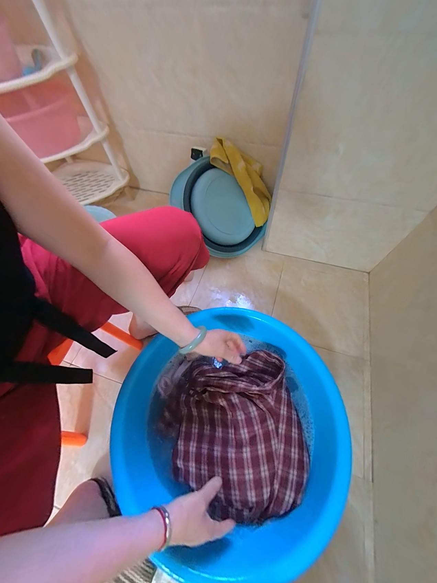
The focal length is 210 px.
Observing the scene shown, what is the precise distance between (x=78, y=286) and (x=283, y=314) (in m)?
0.611

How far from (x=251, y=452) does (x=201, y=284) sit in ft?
1.787

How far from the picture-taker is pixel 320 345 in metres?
0.666

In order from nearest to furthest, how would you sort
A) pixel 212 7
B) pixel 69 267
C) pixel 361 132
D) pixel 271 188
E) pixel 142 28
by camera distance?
pixel 69 267 → pixel 361 132 → pixel 212 7 → pixel 142 28 → pixel 271 188

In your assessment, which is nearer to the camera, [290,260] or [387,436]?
[387,436]

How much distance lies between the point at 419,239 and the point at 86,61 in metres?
1.193

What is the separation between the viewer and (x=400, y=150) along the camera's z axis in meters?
0.480

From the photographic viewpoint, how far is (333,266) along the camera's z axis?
811 millimetres

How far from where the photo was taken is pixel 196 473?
1.470ft

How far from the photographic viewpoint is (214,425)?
48.8cm

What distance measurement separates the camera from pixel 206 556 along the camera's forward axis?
1.204 ft

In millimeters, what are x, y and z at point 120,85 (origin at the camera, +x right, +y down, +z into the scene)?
(-333, -703, 705)

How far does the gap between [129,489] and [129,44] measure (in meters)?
1.147

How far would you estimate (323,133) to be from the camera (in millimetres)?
493

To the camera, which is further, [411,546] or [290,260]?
[290,260]

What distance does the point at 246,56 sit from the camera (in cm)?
56.8

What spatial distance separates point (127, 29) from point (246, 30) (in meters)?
0.344

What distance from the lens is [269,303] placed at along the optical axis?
761 mm

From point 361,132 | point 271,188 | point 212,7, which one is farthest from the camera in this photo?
point 271,188

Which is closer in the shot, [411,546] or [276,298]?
[411,546]

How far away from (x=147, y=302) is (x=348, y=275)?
0.763 m

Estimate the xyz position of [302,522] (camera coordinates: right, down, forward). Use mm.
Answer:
(156, 430, 385)

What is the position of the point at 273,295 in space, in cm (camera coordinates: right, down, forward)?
(20.8, 1.5, 77.5)
